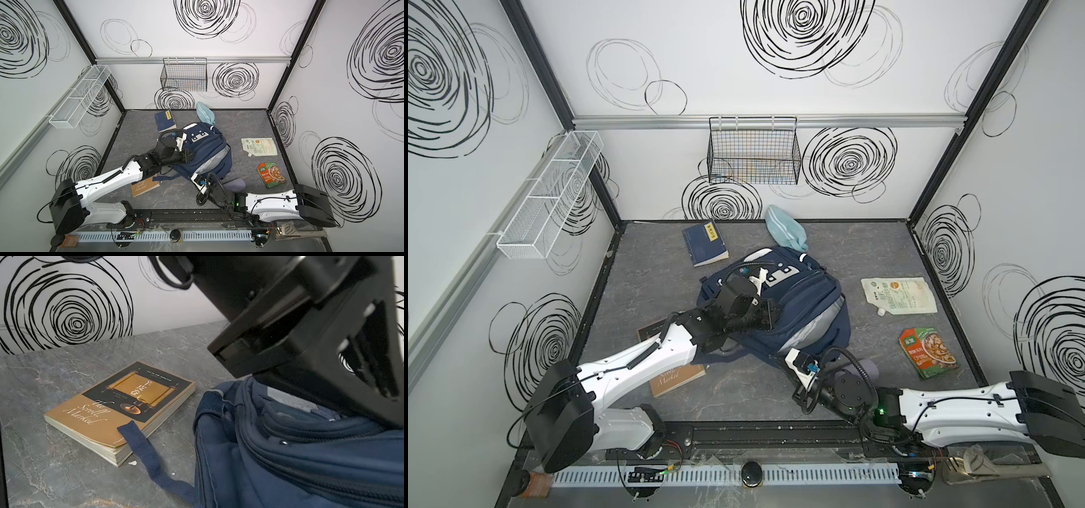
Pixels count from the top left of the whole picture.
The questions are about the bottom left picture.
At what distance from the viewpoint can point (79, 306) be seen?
601 mm

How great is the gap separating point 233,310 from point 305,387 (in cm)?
4.9

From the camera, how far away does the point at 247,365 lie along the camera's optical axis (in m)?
0.128

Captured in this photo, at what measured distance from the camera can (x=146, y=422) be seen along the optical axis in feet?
1.144

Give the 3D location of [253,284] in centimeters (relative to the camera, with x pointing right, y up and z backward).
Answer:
(2.0, 3.7, -10.0)

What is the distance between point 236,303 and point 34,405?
40.2cm

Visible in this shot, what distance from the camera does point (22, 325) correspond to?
21.46 inches

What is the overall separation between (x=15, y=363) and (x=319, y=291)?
566mm

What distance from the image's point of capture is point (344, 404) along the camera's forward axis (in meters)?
0.119

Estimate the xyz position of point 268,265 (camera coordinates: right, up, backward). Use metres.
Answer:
(0.025, 0.042, -0.095)

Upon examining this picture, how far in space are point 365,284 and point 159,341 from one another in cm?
55.5

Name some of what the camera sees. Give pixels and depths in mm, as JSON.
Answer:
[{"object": "bag strap", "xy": [140, 450], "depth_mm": 328}]

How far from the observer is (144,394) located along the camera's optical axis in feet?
1.360

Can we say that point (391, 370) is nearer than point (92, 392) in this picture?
Yes

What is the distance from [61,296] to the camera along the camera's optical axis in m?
0.569

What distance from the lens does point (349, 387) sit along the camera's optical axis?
107mm

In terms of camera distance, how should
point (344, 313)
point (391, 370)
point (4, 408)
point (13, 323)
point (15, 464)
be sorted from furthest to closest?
1. point (13, 323)
2. point (4, 408)
3. point (15, 464)
4. point (391, 370)
5. point (344, 313)

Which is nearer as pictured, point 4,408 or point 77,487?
point 77,487
